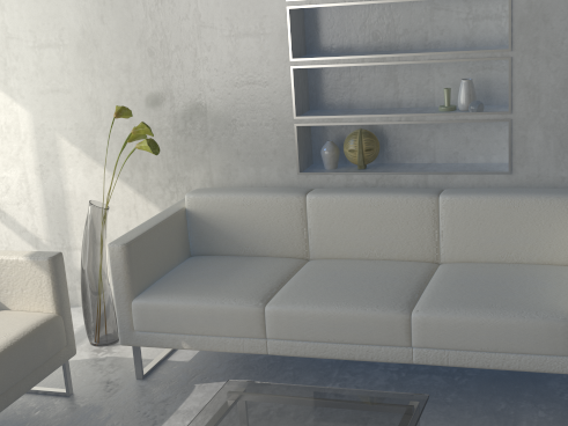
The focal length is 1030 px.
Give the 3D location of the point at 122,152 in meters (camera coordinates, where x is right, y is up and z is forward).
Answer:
(-0.77, 0.29, 4.90)

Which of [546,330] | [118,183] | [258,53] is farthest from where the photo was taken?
[118,183]

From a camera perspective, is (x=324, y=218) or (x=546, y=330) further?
(x=324, y=218)

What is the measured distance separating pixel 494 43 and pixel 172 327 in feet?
5.95

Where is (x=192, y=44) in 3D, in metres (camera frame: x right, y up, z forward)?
(-0.41, 0.75, 4.65)

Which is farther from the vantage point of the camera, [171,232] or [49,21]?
[49,21]

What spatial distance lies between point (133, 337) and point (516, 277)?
154 cm

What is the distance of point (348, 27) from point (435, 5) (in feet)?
1.28

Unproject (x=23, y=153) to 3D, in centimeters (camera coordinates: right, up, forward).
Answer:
(-129, 30, 507)

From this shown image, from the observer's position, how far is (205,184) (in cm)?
480

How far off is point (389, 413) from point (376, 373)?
0.80 meters

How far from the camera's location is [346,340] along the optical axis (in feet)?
12.6

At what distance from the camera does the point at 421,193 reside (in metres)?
4.27

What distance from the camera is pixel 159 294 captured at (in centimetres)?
410

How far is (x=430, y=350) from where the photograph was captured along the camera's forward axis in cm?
377

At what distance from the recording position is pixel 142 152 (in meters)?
4.86

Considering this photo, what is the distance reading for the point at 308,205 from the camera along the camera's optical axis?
4421 millimetres

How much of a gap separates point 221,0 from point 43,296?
1.53 meters

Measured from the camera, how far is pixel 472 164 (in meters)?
4.57

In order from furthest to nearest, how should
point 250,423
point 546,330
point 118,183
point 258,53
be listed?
point 118,183
point 258,53
point 546,330
point 250,423

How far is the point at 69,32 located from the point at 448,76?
175 centimetres

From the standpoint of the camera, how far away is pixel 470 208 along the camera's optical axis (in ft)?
13.8

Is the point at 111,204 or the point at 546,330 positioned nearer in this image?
the point at 546,330
